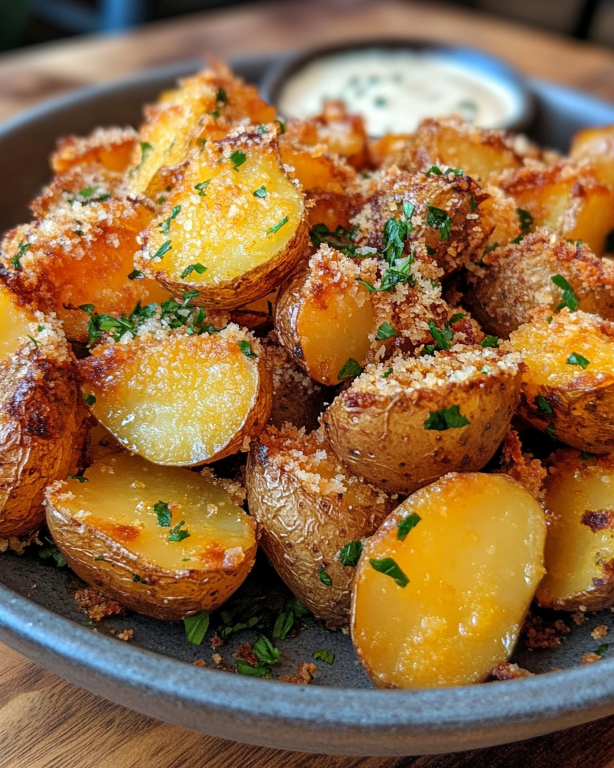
[request] The potato half seen at [448, 583]: how wide (centimetres)? Answer in JSON.
[reply] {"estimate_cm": 3.2}
[request] Need to know how long the potato with dark skin seen at [152, 536] is before moving on. Measure in centimetres. Answer in JSON.
[reply] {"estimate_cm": 4.2}
[request] What is the distance between the camera and the potato with dark skin seen at [152, 536] (centimetres)? Answer in JSON.
[reply] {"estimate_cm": 22.6}
[request] What length does the potato half seen at [448, 583] have (centimetres)? Answer in JSON.
[reply] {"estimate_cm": 4.6}
[request] camera to the potato half seen at [448, 583] distance pls
Measure in centimetres. Answer in JSON.
[reply] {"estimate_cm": 21.9}
